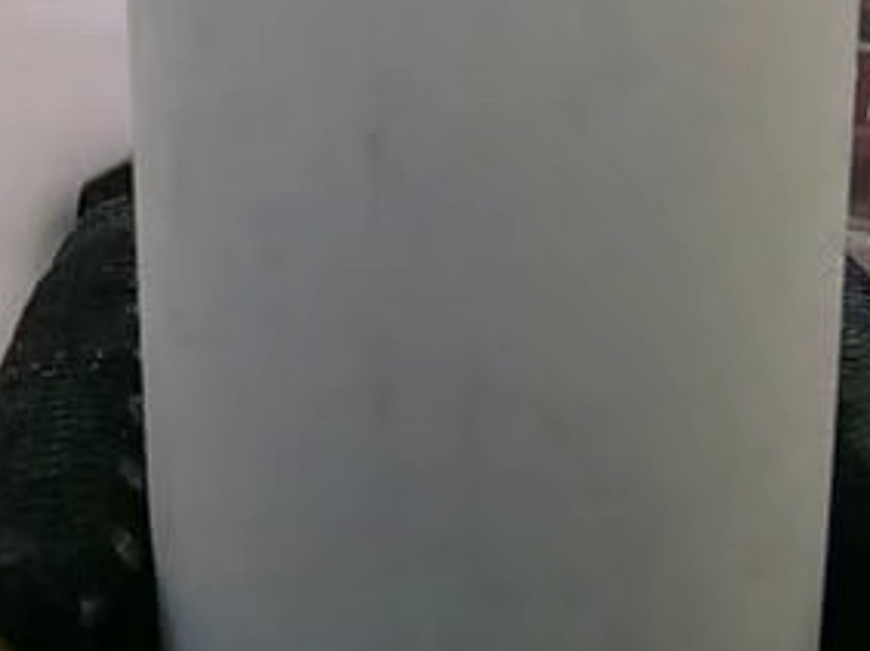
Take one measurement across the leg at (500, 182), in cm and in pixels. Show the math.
Actual span ≈ 3.4 cm
Endpoints: (137, 182), (846, 182)
Apparent span = 846 − 137 = 709 px
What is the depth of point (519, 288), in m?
0.05
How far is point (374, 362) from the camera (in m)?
0.05
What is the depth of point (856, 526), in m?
0.06
